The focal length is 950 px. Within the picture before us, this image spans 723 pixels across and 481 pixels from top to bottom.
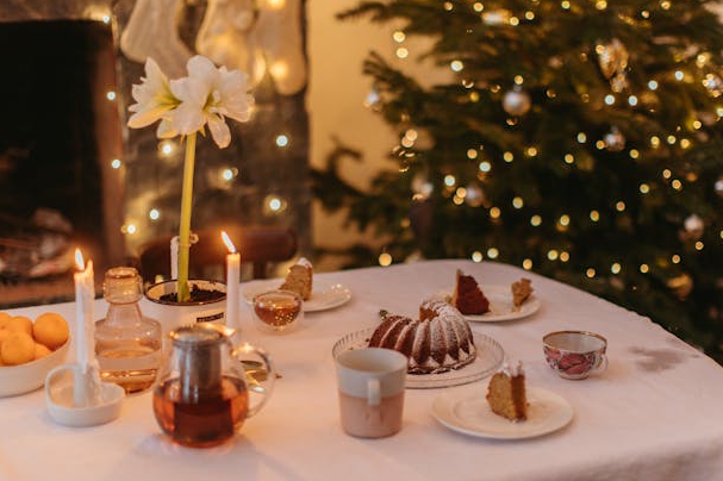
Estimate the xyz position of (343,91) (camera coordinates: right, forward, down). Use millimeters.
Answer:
(-64, 3441, -539)

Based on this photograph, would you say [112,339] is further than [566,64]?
No

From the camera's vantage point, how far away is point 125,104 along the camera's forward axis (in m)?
2.80

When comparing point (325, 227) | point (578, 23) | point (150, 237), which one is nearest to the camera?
point (578, 23)

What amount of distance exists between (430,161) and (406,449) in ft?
5.38

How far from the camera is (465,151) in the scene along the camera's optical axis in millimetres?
2676

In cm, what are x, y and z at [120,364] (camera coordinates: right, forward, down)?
(-32, 130, 17)

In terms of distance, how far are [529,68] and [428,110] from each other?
1.02 feet

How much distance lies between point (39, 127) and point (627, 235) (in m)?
1.85

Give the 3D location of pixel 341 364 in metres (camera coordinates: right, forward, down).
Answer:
(-0.02, 1.18, 0.15)

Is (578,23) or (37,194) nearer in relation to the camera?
(578,23)

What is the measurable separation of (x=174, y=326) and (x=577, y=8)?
1.62 meters

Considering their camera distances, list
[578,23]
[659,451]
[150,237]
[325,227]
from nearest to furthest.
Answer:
[659,451], [578,23], [150,237], [325,227]

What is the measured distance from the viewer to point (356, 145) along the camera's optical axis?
3.49m

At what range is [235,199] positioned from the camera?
120 inches

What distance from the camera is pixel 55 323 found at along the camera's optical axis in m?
1.34

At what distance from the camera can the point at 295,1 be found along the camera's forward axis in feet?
9.60

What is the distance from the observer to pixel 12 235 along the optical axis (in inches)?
119

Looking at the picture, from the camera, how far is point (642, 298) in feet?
8.19

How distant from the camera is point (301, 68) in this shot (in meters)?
2.99

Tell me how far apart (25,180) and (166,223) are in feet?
1.60

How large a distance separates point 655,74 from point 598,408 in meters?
1.78

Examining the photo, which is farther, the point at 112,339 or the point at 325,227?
the point at 325,227
